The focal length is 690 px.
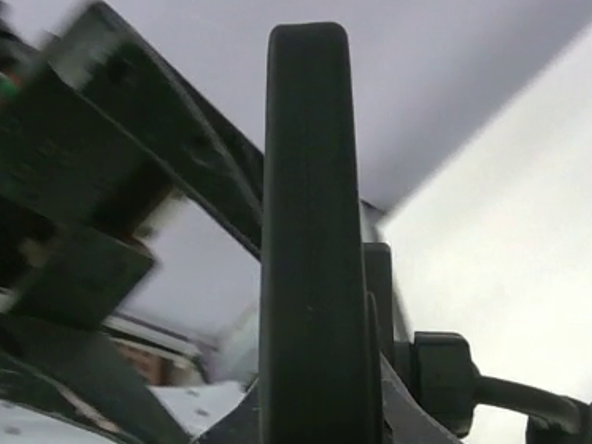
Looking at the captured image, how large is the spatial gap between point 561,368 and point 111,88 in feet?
1.26

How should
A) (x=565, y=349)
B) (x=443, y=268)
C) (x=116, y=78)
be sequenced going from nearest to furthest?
(x=116, y=78), (x=565, y=349), (x=443, y=268)

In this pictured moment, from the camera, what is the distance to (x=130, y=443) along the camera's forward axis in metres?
0.22

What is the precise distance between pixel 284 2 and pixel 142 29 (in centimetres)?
12.4

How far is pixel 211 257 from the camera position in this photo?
0.80m

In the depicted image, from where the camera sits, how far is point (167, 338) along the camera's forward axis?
2.772ft

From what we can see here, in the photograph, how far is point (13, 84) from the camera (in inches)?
7.24

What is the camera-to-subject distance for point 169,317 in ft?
2.79

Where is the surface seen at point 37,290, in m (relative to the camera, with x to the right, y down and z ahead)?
(-0.085, 0.023, 0.231)

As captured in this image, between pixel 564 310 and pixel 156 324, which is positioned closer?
pixel 564 310

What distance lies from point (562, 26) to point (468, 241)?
0.750 feet

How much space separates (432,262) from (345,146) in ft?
1.74

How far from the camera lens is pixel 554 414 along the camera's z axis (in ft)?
0.64

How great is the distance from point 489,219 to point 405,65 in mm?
175

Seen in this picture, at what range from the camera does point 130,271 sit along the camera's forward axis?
25.7cm

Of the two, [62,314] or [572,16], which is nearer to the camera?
[62,314]

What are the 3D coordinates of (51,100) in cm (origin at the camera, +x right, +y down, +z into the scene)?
(-6.5, -3.2, 19.1)

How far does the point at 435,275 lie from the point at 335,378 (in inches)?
21.17

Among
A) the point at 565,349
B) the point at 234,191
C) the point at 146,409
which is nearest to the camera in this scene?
the point at 234,191

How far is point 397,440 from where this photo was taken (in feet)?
0.30

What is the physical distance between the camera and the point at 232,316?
0.86 meters

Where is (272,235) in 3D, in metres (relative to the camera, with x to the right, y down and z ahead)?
(-0.003, 0.002, 0.096)

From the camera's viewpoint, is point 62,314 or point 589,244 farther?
point 589,244
